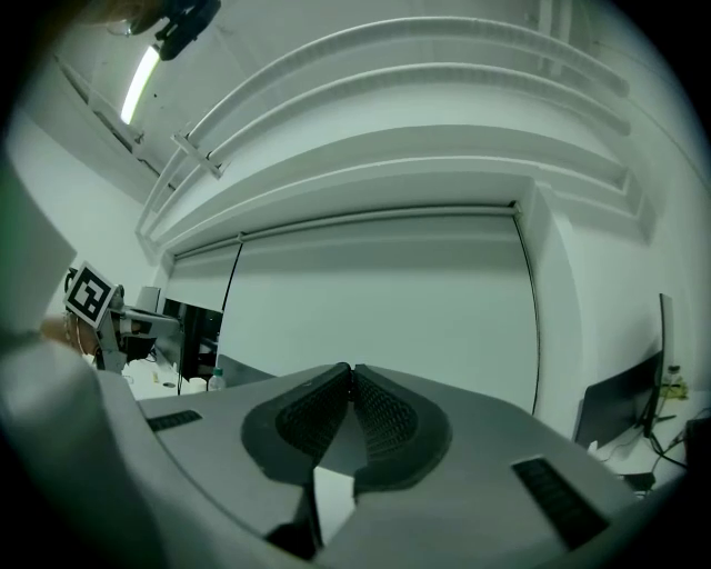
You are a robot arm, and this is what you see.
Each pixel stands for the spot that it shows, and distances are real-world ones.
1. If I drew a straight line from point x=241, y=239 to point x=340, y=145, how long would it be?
977 mm
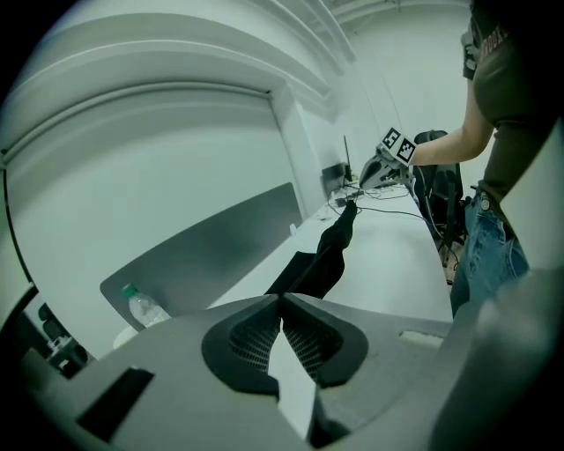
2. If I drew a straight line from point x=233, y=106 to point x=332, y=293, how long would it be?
1092 mm
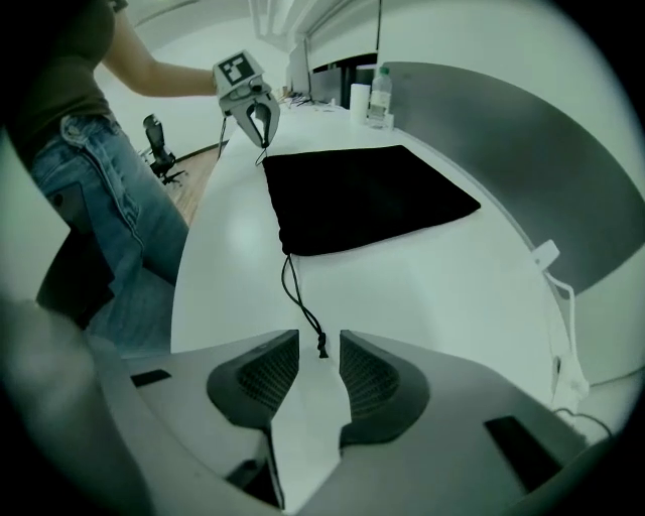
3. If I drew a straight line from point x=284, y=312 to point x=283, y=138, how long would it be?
467 mm
